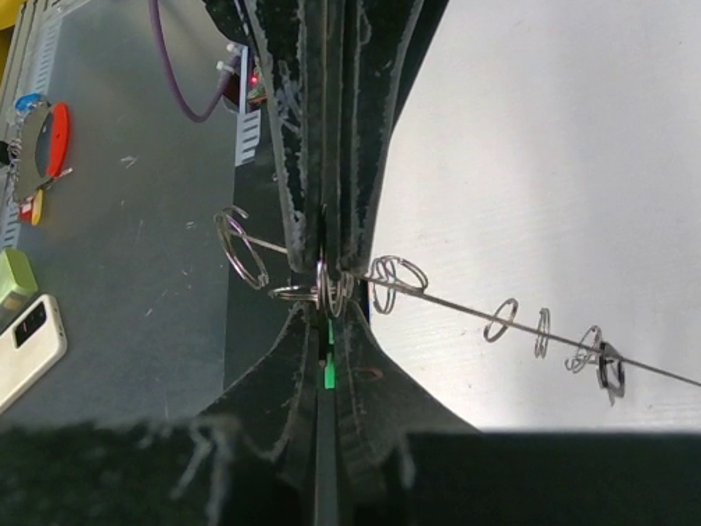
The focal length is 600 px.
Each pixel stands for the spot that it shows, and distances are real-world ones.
Distance of the point at [509, 286] relative to the point at [290, 406]? Reply in plain English.
Answer: Approximately 34.1 cm.
Verify: the point at [509, 286] has smaller depth from the camera than the point at [290, 406]. True or false?
Answer: false
Depth estimate for the point at [156, 80], please. Reply in plain English.
Answer: Roughly 68.1 cm.
Please tell me the depth of the point at [697, 367] as seen from the camera. Reply in plain English.
Answer: Maybe 34.0 cm.
How far back from the lens is the point at [152, 120]? Reply in plain English.
Answer: Close to 66.0 cm.
ok so the point at [489, 341] and the point at [181, 331], which one is further away from the camera in this shot
Reply in plain English.
Answer: My answer is the point at [181, 331].
Give me the direct distance from the point at [156, 80] to the point at [152, 120]. Reply in plain English.
Answer: It comes to 5.6 cm.
